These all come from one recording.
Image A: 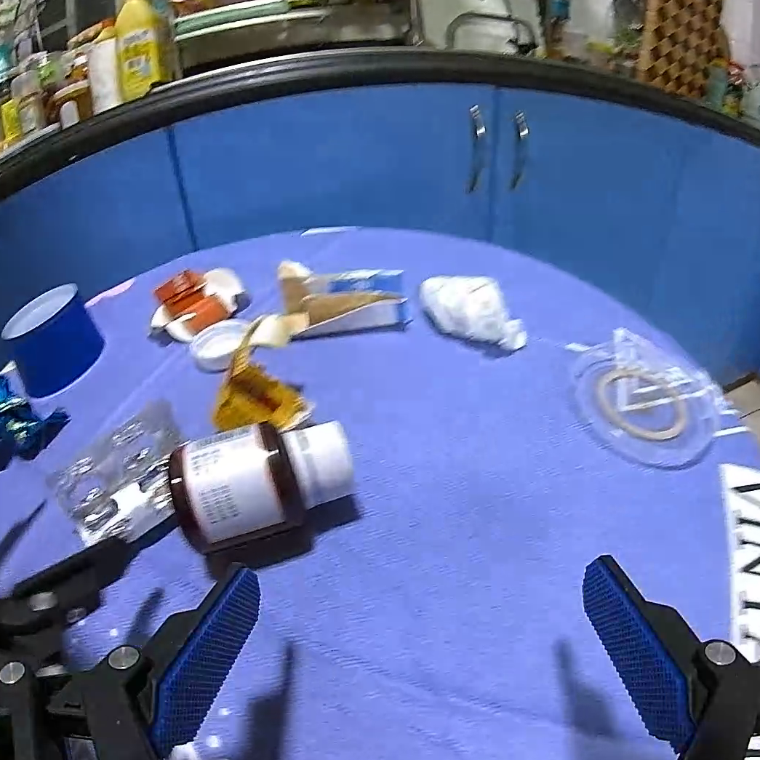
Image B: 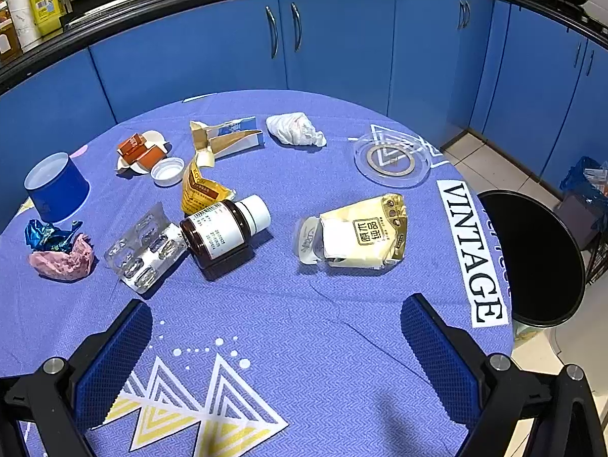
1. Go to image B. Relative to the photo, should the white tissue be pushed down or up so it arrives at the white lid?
down
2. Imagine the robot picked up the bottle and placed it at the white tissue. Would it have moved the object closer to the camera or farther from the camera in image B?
farther
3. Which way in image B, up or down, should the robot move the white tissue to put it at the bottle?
down
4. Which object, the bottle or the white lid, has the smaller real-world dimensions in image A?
the white lid
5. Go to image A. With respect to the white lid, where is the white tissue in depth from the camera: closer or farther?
farther
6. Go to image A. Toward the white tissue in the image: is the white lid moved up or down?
up
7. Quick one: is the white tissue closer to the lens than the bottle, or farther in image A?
farther
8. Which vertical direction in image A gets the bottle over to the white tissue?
up
